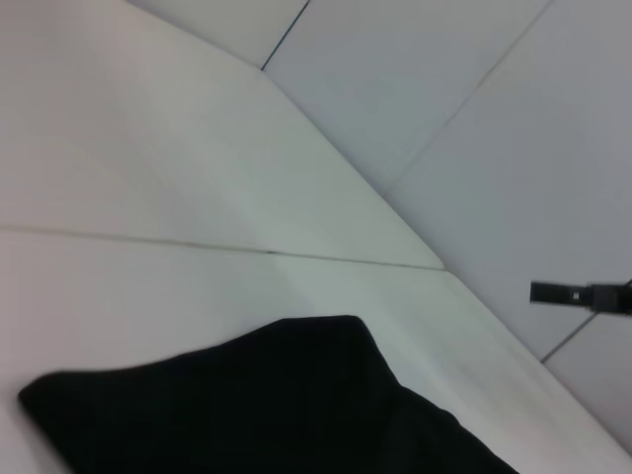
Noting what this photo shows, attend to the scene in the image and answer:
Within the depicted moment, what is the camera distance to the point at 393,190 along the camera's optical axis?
41.42 inches

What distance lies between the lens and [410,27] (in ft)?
3.426

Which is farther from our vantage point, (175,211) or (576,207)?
(576,207)

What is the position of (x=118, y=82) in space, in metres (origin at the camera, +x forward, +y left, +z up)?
(0.686, 0.216, 0.180)

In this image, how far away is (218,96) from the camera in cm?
89.3

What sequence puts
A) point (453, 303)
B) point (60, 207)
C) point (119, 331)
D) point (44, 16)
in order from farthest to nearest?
point (453, 303), point (44, 16), point (60, 207), point (119, 331)

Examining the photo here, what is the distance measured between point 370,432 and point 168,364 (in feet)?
0.572

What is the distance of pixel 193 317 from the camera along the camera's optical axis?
0.433m

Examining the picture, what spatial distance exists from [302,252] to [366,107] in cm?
51.8

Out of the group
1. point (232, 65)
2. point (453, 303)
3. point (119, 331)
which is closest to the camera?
point (119, 331)

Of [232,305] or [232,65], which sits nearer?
[232,305]

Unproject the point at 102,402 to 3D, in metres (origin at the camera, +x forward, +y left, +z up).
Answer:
(0.324, 0.110, -0.086)

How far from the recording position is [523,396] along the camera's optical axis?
73.8cm

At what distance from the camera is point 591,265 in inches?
34.09

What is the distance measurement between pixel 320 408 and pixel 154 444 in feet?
0.503

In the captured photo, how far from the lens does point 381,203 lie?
102.3cm

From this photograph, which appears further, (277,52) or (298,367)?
(277,52)

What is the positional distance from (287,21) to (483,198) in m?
0.521

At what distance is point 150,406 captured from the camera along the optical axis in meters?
0.343

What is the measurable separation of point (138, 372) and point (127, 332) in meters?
0.032

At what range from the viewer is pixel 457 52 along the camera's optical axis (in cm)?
99.5

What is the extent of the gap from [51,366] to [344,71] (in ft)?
2.970

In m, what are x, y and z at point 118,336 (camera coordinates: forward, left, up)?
(0.369, 0.117, -0.058)
